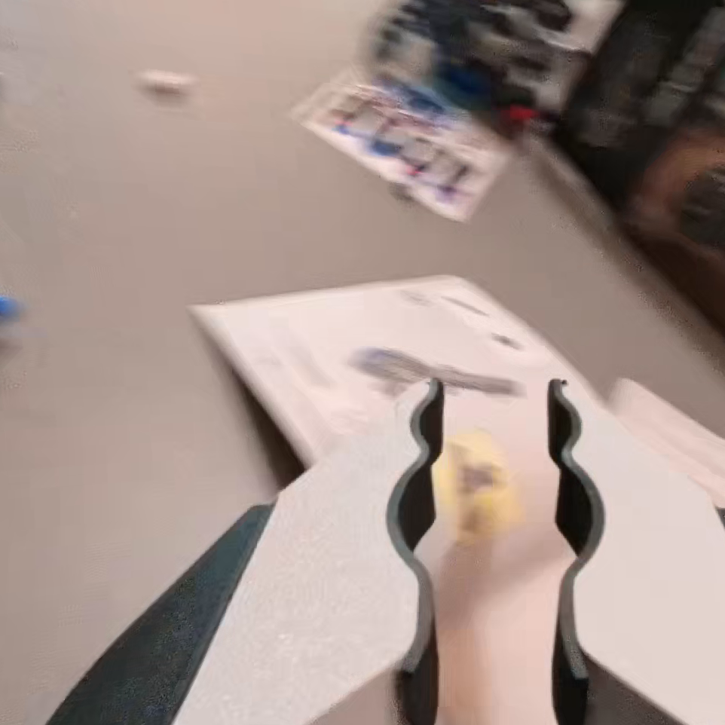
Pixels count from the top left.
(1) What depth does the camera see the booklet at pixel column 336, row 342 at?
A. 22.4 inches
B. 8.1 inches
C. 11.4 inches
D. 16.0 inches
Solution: B
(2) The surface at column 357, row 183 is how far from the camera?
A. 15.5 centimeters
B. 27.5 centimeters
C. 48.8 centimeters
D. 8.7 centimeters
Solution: B
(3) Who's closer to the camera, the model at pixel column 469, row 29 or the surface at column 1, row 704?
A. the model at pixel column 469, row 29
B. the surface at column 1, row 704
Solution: B
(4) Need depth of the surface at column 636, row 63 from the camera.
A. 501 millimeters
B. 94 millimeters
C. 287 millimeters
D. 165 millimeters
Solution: C
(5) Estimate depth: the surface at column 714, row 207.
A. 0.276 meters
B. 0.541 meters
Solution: A
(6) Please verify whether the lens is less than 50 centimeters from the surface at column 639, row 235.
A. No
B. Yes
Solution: B
